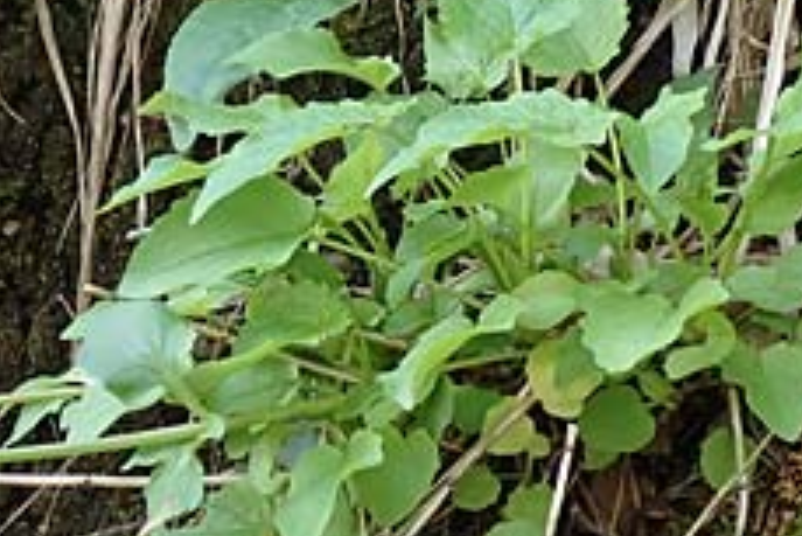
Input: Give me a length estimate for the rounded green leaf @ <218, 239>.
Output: 0.050 metres
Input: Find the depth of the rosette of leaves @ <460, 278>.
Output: 0.761 metres
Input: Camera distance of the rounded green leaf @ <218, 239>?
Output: 0.741 metres
